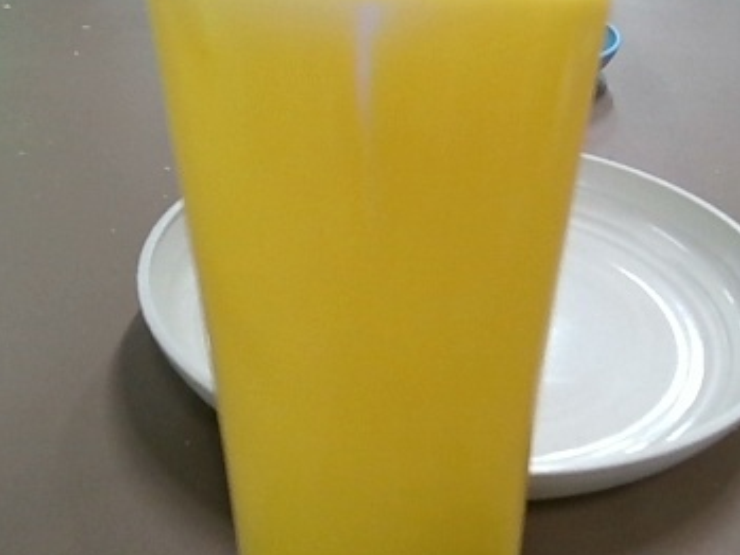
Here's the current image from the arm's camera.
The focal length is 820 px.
Prompt: Checking: how far is the bottle at [382, 303] from my camera right now?
[A] 0.077 m
[B] 0.046 m
Response: A

Prompt: Which lies at the greater depth: the point at [323, 371] or the point at [200, 524]?
[A] the point at [200, 524]
[B] the point at [323, 371]
Response: A

Prompt: Could you figure out which of the point at [372, 168] and the point at [590, 541] is farther away?
[A] the point at [372, 168]
[B] the point at [590, 541]
Response: B

